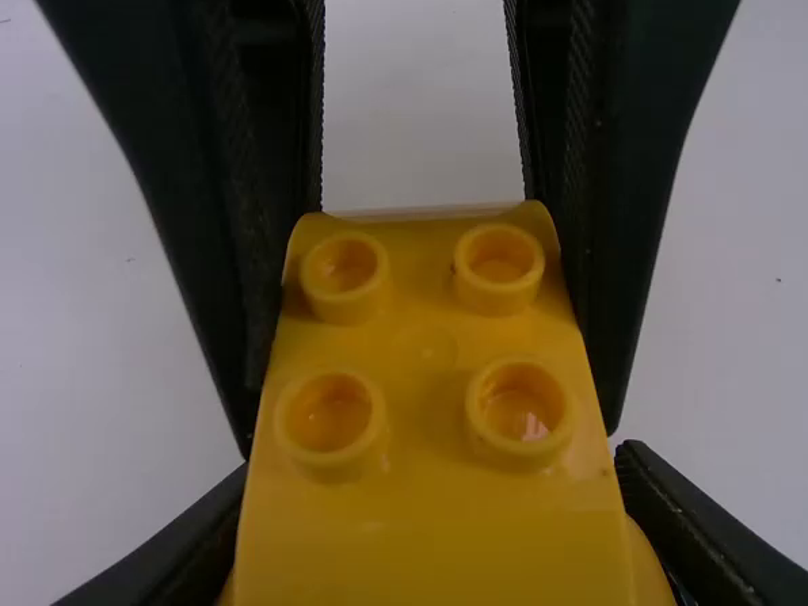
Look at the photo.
### How far must the arm move sideways so the gripper is aligned with the studs seen at 498,267?
right 0.005 metres

### How far above or below the gripper's pointing line is the studs seen at 498,267 in the wrist camera image?
1. down 0.049 metres 2. up 0.049 metres
2

### Work out how far the studs seen at 498,267 is from the camera's viewpoint.
1. 0.058 metres 2. 0.027 metres
1

